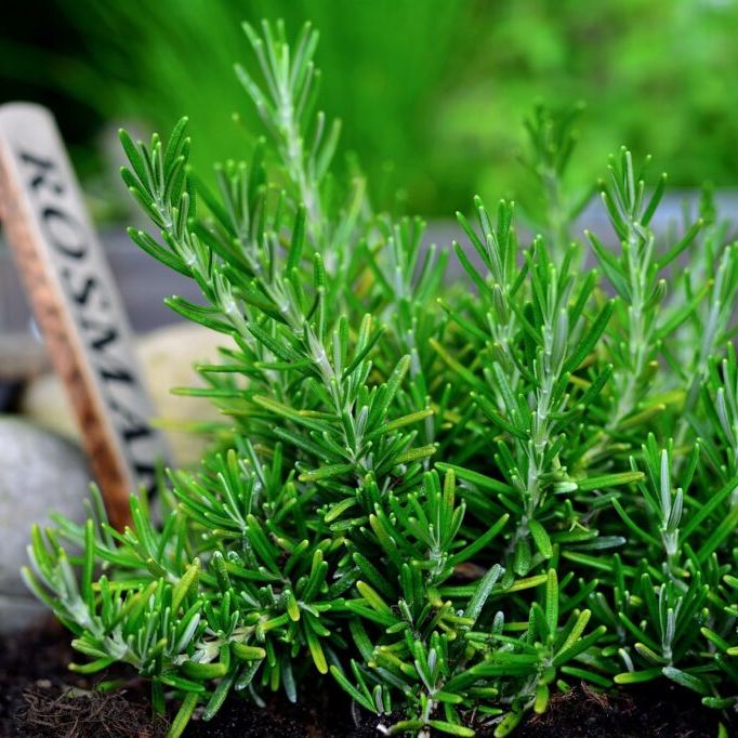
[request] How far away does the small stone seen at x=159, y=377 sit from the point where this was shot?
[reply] The camera is 68.4 cm from the small stone seen at x=159, y=377.
